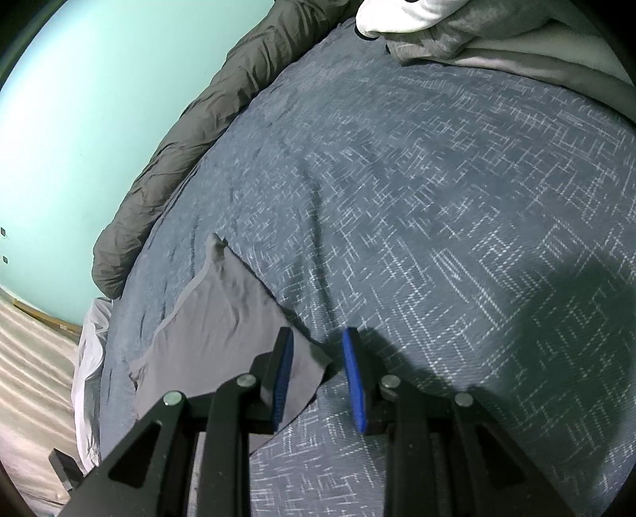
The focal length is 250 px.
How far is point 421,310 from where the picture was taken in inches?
4.28

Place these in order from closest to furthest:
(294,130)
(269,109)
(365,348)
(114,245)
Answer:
(365,348) → (294,130) → (269,109) → (114,245)

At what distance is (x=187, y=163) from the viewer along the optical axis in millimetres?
720

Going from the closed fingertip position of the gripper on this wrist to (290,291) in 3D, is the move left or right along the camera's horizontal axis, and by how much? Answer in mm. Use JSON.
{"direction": "left", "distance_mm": 22}

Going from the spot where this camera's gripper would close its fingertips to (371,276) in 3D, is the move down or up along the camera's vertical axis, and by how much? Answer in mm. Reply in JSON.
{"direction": "up", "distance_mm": 35}

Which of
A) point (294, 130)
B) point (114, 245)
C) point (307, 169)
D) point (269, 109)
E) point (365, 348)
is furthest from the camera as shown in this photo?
point (114, 245)

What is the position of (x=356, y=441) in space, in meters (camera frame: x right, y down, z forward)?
(0.018, 0.082, 0.098)

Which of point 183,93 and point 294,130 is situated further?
point 183,93

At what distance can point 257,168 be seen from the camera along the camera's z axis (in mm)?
333

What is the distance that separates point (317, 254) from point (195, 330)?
0.178m

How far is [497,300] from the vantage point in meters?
0.082

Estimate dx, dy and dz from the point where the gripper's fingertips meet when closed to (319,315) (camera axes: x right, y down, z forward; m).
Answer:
(0.000, -0.010, 0.025)

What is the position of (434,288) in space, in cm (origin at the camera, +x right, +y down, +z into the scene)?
(5.6, 0.7, 10.8)

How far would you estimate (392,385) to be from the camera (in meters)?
0.077

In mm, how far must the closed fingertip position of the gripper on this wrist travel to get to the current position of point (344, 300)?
30

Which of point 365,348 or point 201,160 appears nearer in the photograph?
point 365,348

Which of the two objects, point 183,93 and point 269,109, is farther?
point 183,93

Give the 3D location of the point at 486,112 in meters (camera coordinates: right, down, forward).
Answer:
(0.118, -0.114, 0.113)

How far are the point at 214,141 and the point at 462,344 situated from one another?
2.925 feet

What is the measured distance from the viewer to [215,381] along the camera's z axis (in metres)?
0.192

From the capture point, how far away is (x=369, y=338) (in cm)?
12.5

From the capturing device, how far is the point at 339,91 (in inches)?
10.89

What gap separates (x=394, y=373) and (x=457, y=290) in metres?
0.049

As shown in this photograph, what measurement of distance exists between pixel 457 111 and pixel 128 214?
1.111 metres

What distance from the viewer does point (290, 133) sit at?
1.016 ft

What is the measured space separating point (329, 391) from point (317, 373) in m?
0.014

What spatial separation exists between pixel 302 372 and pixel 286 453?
0.056 metres
